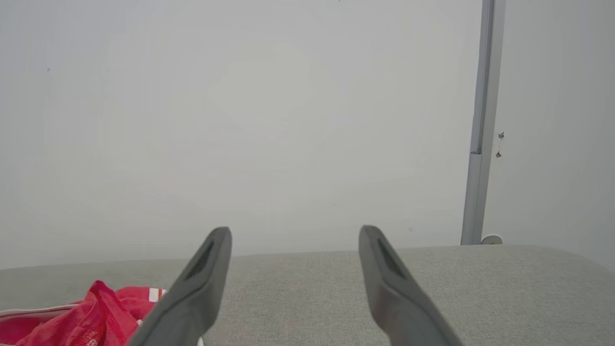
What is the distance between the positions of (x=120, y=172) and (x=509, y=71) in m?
0.784

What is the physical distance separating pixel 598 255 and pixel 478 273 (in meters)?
0.547

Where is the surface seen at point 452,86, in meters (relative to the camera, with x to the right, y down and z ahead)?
(0.259, -0.154, 0.587)

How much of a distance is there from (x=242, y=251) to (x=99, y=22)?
1.676 ft

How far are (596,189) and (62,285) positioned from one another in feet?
3.385

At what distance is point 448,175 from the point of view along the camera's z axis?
63.3cm

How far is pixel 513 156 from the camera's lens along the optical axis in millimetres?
672

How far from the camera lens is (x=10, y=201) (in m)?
0.635

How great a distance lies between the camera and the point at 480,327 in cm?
32.5

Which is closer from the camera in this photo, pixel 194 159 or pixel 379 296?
pixel 379 296

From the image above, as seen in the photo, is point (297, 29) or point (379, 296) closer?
point (379, 296)

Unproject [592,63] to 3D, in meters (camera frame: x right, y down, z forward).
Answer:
(0.543, -0.209, 0.624)

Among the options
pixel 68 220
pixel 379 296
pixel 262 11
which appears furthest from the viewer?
pixel 68 220

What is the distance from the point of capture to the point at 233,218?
2.139 ft

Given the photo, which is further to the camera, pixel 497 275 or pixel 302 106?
pixel 302 106

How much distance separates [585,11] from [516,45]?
13.5 cm

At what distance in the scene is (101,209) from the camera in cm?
64.2

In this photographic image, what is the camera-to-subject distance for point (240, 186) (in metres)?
0.634

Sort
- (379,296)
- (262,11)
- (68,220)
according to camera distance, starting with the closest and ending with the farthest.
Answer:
(379,296), (262,11), (68,220)

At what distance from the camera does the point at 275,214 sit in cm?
65.2

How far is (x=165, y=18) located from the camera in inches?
21.57

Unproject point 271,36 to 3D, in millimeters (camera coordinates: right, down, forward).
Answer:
(-63, -240, 559)

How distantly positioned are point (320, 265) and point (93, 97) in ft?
1.711
